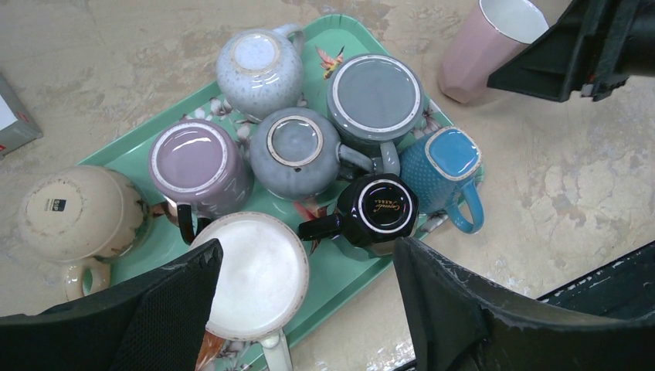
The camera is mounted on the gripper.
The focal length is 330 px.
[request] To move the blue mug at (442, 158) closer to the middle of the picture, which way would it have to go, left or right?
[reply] left
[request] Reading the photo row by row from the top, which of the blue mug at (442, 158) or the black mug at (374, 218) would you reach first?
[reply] the blue mug
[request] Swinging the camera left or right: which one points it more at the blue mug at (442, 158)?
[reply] right
